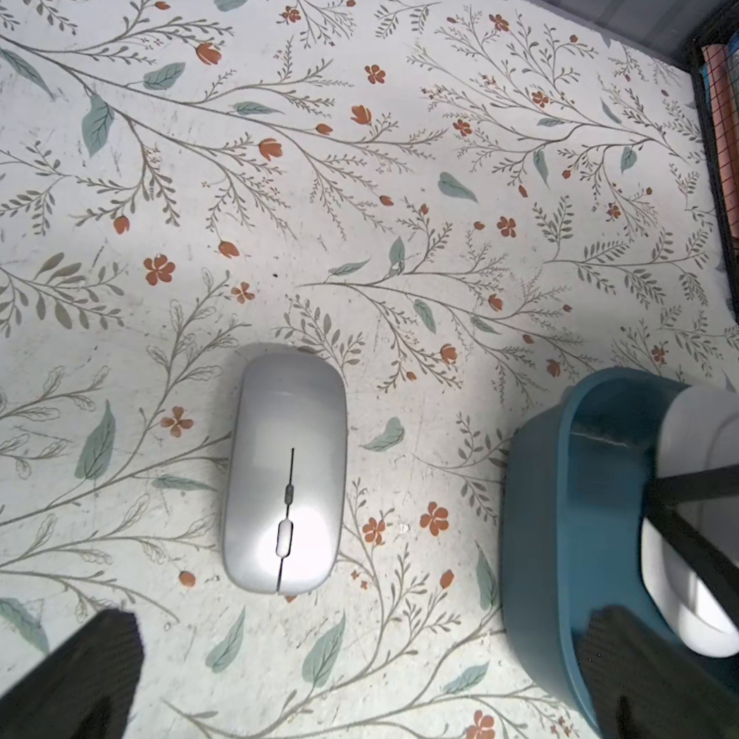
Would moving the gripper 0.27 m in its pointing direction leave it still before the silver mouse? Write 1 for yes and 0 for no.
0

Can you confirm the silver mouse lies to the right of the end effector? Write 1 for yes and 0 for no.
0

